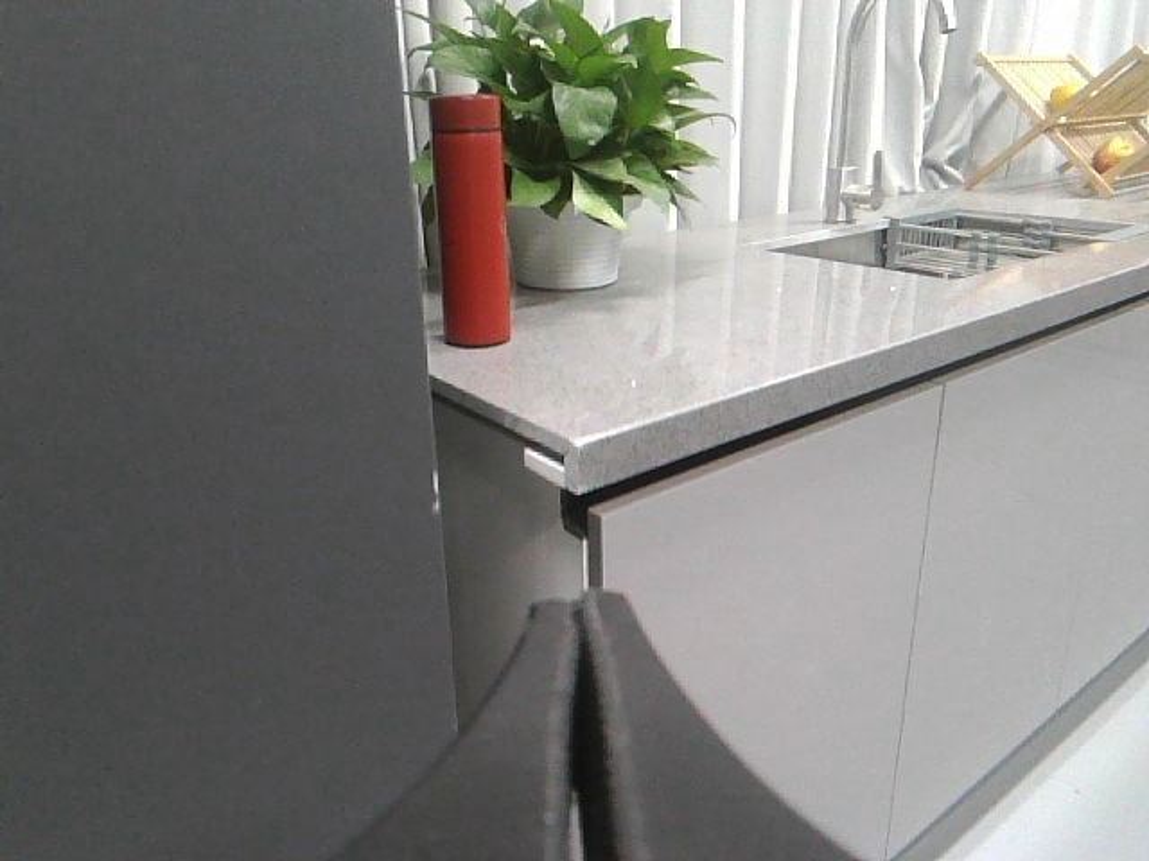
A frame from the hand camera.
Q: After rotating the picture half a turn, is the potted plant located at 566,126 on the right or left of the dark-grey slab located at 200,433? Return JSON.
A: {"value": "left"}
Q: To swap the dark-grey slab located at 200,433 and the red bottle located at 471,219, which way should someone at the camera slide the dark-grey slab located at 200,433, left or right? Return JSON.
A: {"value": "right"}
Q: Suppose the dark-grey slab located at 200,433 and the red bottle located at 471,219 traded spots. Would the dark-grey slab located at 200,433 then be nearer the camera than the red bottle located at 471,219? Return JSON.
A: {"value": "no"}
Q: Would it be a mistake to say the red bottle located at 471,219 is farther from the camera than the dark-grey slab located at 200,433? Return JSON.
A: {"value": "no"}
